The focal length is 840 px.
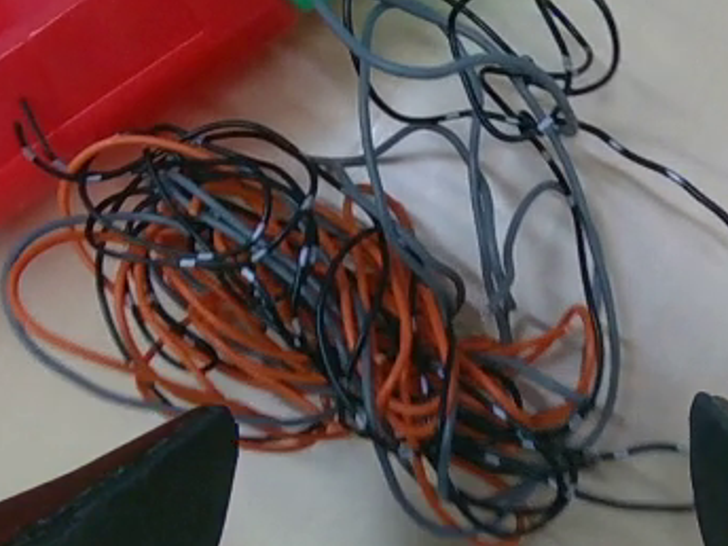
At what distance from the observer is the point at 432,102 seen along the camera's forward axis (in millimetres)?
198

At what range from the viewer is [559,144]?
0.592ft

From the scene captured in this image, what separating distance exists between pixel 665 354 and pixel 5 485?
0.560ft

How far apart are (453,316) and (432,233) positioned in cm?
2.3

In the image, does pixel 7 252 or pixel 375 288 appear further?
pixel 7 252

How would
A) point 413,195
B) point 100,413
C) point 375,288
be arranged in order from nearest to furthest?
point 375,288
point 413,195
point 100,413

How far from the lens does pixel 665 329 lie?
0.172 meters

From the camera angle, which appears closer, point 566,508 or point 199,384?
point 566,508

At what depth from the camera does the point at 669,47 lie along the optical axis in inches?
7.07

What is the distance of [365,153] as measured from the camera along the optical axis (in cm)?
19.7

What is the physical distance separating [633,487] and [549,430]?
0.88 inches

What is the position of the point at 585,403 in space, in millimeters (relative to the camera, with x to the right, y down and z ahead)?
(46, 27, 169)

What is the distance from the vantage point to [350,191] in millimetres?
192

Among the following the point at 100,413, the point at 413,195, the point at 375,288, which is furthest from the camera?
the point at 100,413

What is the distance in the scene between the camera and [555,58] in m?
0.189

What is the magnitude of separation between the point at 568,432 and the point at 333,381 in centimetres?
5.0

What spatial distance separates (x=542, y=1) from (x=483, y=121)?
32 mm

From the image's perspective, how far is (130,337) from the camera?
0.201 metres

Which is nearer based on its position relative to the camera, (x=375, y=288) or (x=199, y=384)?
(x=375, y=288)

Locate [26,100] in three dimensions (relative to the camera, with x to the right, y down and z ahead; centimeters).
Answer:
(-7.1, -3.6, 19.0)

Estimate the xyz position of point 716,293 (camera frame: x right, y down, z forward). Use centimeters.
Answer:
(7.5, 0.4, 16.9)

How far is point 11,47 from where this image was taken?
0.605 feet
